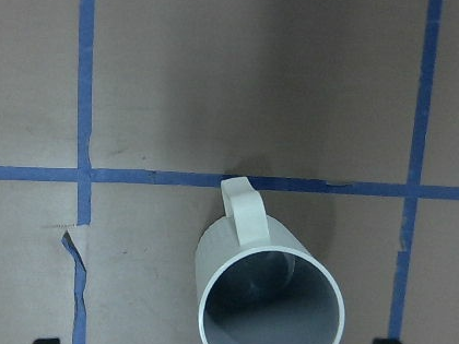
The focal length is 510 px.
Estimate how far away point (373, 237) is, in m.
0.38
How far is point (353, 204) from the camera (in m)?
0.38
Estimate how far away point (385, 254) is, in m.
0.38
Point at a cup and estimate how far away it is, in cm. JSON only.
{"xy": [271, 309], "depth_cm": 36.6}
